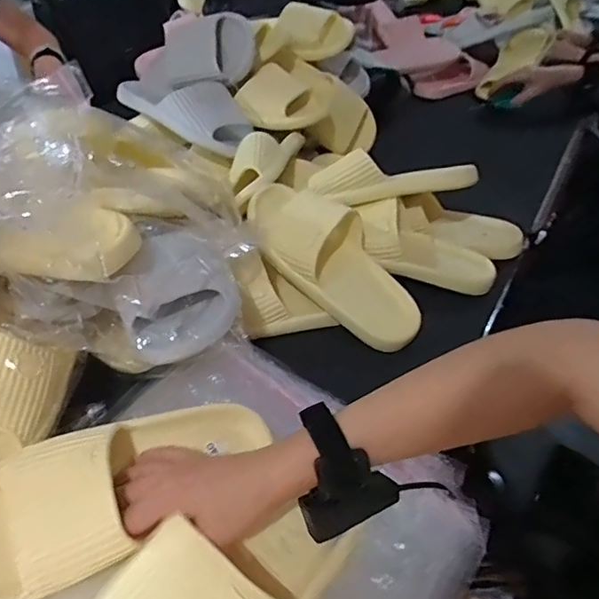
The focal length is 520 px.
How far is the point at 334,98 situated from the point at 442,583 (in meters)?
0.840

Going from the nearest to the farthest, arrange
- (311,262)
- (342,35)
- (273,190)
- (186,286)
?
(186,286), (311,262), (273,190), (342,35)

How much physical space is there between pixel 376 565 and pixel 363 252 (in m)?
0.369

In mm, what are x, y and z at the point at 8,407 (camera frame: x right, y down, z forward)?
(-235, 87, 397)

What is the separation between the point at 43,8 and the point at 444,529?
6.366ft

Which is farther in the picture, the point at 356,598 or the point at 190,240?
the point at 190,240

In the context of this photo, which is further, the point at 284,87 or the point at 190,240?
the point at 284,87

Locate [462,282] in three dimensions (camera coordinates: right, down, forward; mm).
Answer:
(209, -20, 707)

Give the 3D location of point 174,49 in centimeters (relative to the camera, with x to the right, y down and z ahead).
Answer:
(-22.0, -43.3, 93.4)

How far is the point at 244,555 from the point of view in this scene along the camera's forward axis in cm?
37.3

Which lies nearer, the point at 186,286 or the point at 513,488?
the point at 186,286

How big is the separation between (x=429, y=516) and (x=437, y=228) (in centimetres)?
45.7

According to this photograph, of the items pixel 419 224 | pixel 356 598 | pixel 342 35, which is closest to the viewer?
pixel 356 598

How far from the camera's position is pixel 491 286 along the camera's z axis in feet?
2.361

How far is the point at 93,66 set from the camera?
1.852 meters

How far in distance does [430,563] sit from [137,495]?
234mm

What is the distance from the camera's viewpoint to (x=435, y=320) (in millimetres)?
651

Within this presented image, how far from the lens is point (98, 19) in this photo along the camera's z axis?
176.7cm

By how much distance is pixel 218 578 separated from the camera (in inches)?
12.53

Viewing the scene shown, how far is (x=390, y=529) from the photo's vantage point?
1.373 ft

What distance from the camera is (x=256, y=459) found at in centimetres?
36.0

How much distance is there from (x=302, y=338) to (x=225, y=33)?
53.9 cm

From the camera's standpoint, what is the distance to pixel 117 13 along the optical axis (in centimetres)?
184.6
